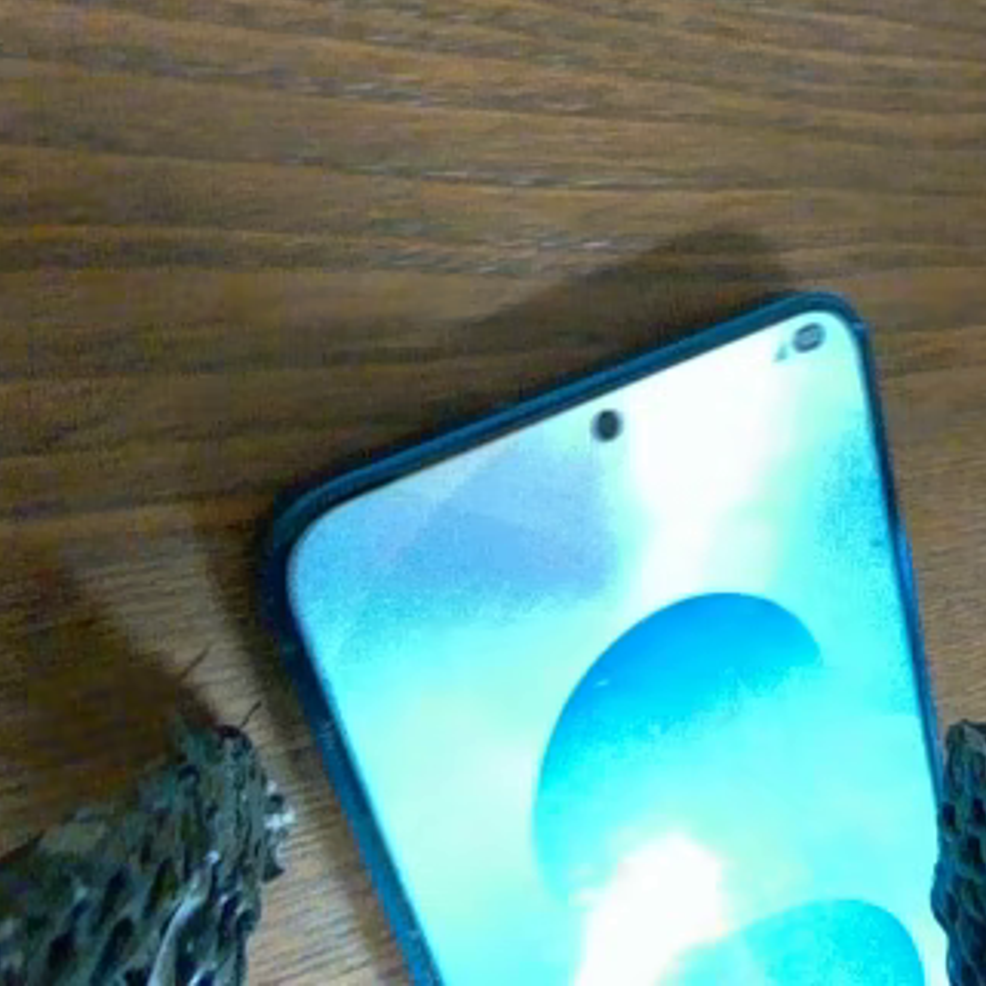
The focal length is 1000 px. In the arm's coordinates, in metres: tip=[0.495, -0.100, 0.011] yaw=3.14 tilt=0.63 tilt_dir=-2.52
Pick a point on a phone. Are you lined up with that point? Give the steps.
Phone: at (594, 606)
Where the gripper would land if it went straight down: (552, 744)
Gap right in the image ≈ 0.004 m
Gap up in the image ≈ 0.014 m
Image right, in the arm's axes = (cos(yaw), sin(yaw)) = (cos(3.14), sin(3.14)) = (-1.000, 0.002)
Image up, in the arm's axes = (-sin(yaw), cos(yaw)) = (-0.002, -1.000)
Move = gap right · image right + gap up · image up = 0.004 · (-1.000, 0.002) + 0.014 · (-0.002, -1.000) = (-0.004, -0.014) m
New position = tip + move = (0.495, -0.100) + (-0.004, -0.014) = (0.491, -0.114) m
Length of the move = √((-0.004)² + (-0.014)²) = 0.015 m
Lined up (within 0.02 m)? 0.015 < 0.02, so yes
